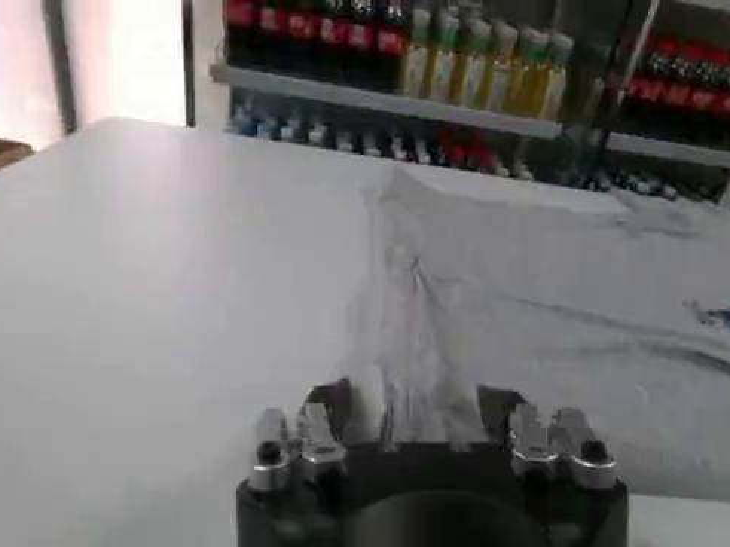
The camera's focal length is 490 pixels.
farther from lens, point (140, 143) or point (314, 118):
Point (314, 118)
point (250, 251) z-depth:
12.4 in
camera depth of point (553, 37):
44.6 in
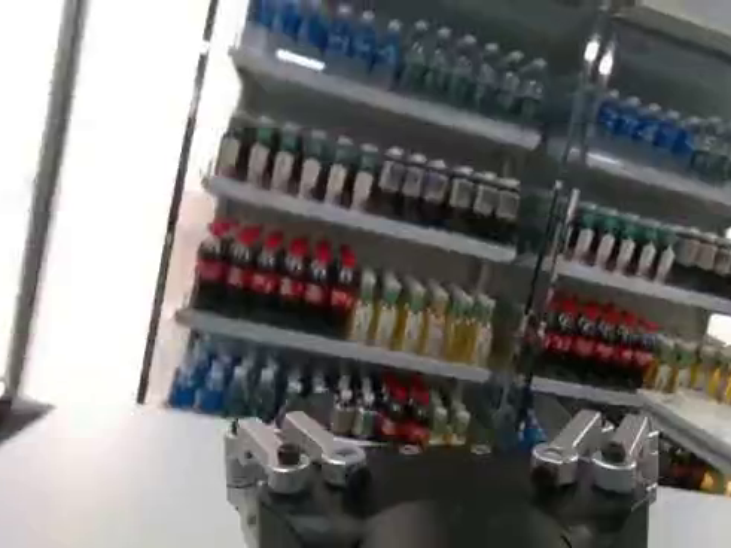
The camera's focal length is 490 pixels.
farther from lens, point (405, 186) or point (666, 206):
Point (666, 206)
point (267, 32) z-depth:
54.2 in
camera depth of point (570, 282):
66.9 in
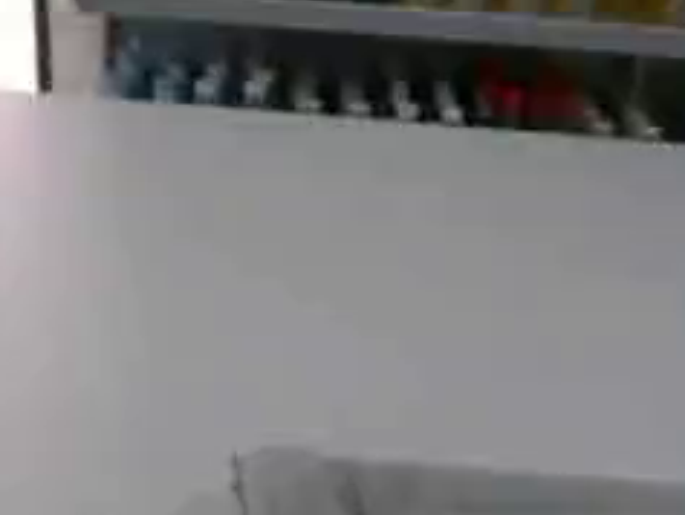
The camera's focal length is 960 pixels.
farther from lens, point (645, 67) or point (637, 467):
Point (645, 67)
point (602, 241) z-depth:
20.6 in
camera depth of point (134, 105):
26.2 in
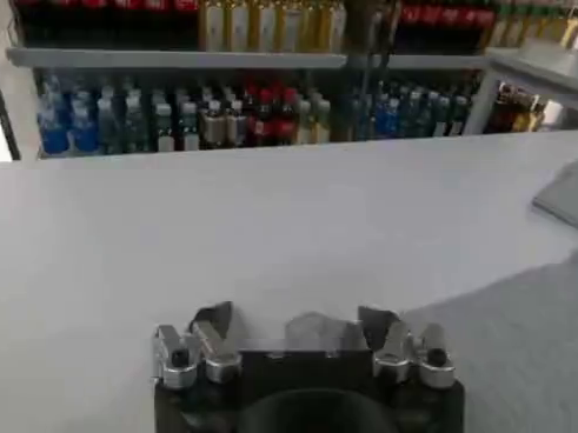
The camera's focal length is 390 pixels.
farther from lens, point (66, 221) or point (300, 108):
Point (300, 108)
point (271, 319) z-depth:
9.2 in
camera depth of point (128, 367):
7.8 in
